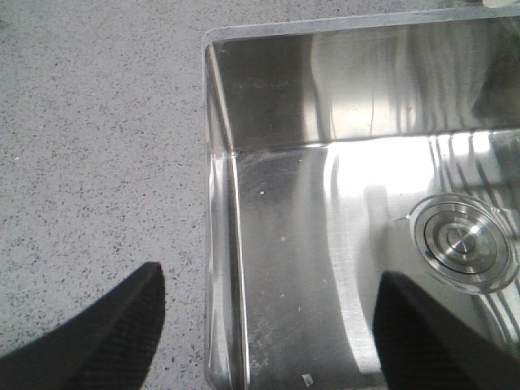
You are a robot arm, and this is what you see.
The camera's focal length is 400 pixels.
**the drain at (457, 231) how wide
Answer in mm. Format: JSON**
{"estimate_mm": 113}

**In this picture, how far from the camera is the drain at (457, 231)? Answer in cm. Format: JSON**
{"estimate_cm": 50.4}

